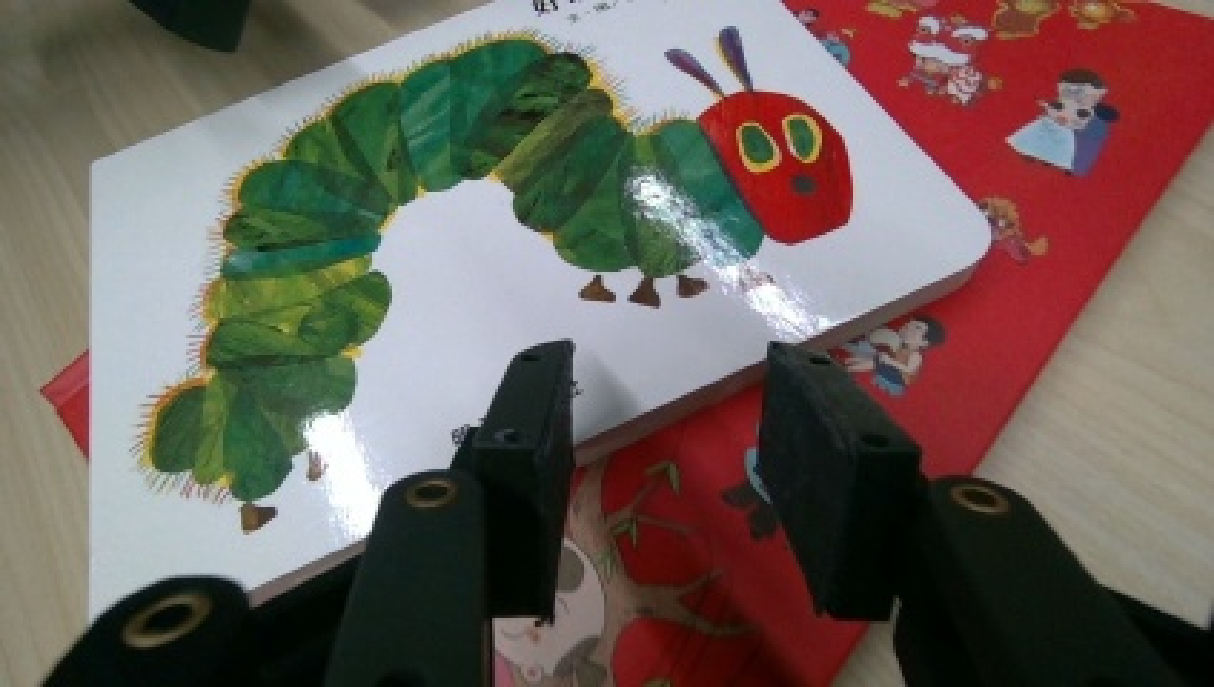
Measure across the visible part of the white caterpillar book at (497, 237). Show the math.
Actual size ≈ 16.2 cm
Edge pixels: (92, 418), (853, 80)
Size in the image = √((853 - 92)² + (418 - 80)²) = 833 px
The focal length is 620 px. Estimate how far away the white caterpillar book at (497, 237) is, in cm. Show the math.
Distance = focal length × actual size / size in the image = 620 × 16.2 / 833 = 12.1 cm
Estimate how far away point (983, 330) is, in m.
0.12
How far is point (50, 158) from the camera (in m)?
0.21
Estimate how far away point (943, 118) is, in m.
0.14
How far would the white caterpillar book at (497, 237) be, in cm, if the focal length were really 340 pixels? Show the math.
Distance = focal length × actual size / size in the image = 340 × 16.2 / 833 = 6.6 cm
